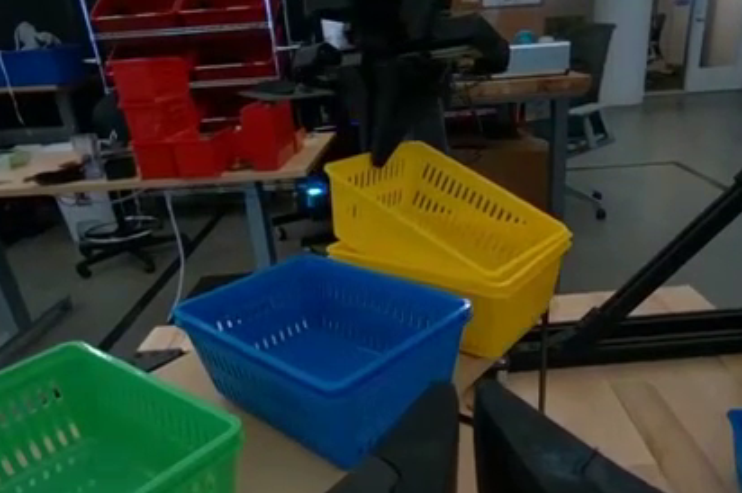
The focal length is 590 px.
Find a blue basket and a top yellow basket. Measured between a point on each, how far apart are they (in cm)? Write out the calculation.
Blue basket: pixel (326, 340), depth ~ 41.8 cm
Top yellow basket: pixel (413, 191), depth ~ 47.4 cm
Difference in the image plane ~ 13.3 cm
Depth difference = 47.4 - 41.8 = 5.6 cm
Total distance = sqrt(difference in the image plane**2 + depth difference**2) = sqrt(13.3**2 + 5.6**2) = 14.4 cm
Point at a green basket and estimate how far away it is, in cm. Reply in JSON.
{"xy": [69, 439], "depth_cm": 32.2}
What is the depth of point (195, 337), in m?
0.340
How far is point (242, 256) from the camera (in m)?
3.352
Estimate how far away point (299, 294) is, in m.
0.421
